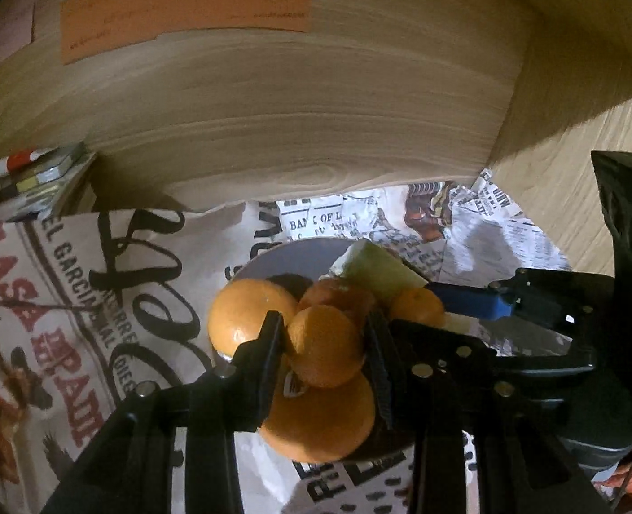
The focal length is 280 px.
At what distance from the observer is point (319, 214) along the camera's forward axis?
0.30 metres

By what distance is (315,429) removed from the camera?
0.11 m

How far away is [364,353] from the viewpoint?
0.11 m

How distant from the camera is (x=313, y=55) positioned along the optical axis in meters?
0.19

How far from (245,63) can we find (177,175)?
11.6 cm

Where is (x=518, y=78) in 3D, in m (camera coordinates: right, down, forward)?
(0.284, -0.250, 0.248)

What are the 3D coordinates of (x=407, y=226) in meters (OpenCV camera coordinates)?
(0.115, -0.038, 0.332)

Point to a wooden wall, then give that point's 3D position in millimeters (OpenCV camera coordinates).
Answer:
[280, 116], at (-32, -124, 220)

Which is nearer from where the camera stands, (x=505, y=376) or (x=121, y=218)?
(x=505, y=376)

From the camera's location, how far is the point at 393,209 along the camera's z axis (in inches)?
13.15

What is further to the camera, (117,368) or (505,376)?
(117,368)

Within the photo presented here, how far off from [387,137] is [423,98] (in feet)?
0.21

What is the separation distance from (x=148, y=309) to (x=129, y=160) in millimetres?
129

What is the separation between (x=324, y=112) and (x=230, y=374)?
0.765ft

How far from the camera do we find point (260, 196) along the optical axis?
0.27 m

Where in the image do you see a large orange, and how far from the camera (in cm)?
(326, 421), 11.0 cm

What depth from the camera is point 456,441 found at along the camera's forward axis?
48mm

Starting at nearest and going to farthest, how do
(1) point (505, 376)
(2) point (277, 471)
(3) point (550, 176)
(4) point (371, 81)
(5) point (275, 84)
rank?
(1) point (505, 376) → (2) point (277, 471) → (5) point (275, 84) → (4) point (371, 81) → (3) point (550, 176)

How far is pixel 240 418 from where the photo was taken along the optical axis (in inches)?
2.71
